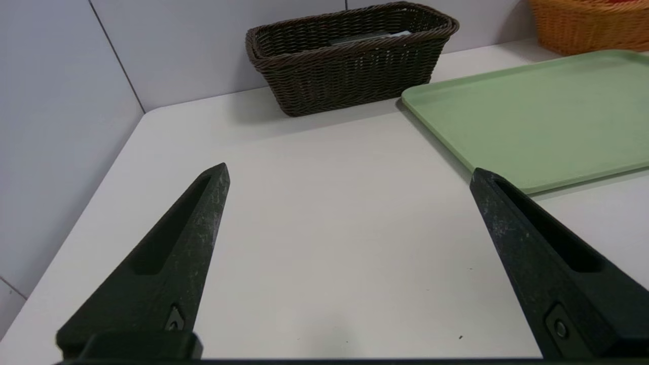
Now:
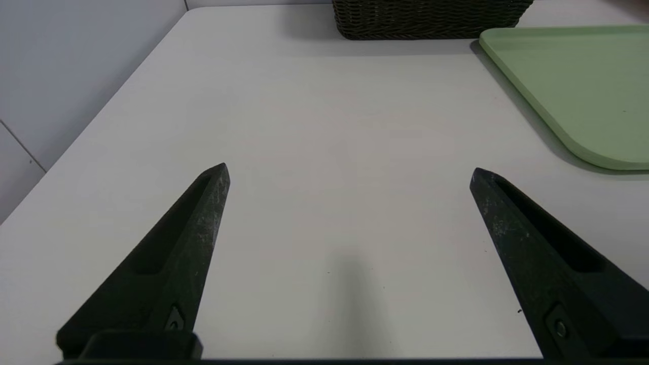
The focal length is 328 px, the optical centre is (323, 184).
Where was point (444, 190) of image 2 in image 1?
[387, 241]
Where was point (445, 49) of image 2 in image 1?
[375, 112]
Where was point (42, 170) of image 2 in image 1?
[23, 298]
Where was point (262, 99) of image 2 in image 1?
hidden
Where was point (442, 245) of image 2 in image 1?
[389, 292]
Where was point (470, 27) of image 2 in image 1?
[392, 89]
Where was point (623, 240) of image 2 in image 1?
hidden
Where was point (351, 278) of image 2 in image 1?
[316, 339]
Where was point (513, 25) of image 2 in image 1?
[427, 82]
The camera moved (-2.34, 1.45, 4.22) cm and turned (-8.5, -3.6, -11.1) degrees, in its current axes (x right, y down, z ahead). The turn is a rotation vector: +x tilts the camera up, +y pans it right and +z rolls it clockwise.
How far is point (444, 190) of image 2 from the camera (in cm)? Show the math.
In image 1: (387, 241)
Lens distortion: small
Without the rotation = (387, 241) rotated by (8.5, 3.6, 11.1) degrees = (400, 206)
Disparity in x = 400 - 444 = -44 px
Pixels from centre = 400 - 323 = 77 px
Depth = (focal length * move right - pixels from centre * move ahead) / disparity = (328 * (-2.34) - 77 * 4.22) / (-44) = (-767.52 - 324.94) / (-44) = -1092.46 / (-44) = 24.8 cm
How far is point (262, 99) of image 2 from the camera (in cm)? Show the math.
In image 1: hidden, so can't triangulate
Depth ≈ 33.5 cm
